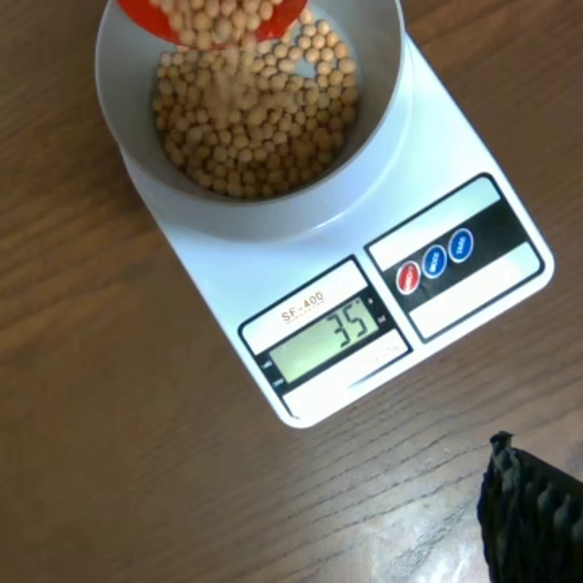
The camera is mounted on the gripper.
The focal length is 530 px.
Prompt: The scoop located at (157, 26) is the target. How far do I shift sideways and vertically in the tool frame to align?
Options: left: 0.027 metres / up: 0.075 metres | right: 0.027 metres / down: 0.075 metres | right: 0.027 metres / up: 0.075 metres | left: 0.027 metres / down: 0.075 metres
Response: left: 0.027 metres / up: 0.075 metres

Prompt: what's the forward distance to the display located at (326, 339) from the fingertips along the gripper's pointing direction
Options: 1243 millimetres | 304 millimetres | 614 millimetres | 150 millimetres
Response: 150 millimetres

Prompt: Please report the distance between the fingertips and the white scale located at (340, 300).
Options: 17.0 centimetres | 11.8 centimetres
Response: 17.0 centimetres

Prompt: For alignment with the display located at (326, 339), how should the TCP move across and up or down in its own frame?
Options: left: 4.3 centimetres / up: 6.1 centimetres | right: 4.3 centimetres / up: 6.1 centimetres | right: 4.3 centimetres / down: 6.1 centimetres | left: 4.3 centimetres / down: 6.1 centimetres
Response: right: 4.3 centimetres / down: 6.1 centimetres

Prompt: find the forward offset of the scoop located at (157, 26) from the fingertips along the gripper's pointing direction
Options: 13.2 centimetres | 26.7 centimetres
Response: 13.2 centimetres

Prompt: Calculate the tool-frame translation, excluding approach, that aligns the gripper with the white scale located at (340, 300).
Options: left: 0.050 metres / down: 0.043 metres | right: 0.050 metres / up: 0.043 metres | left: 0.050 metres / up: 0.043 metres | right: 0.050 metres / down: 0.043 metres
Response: right: 0.050 metres / down: 0.043 metres

